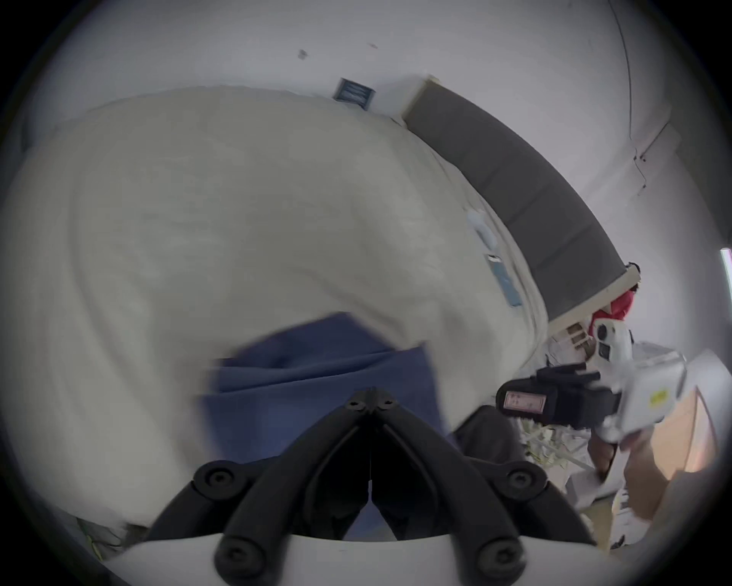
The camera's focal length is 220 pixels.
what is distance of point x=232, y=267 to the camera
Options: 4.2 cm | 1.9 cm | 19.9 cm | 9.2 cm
19.9 cm
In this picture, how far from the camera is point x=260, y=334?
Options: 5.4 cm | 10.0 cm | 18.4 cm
18.4 cm
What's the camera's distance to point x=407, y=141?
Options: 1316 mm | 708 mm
708 mm
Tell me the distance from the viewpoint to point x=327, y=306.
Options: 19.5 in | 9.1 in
9.1 in
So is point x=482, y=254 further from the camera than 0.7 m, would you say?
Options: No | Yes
No
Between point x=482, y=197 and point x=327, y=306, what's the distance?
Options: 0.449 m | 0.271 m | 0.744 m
0.744 m
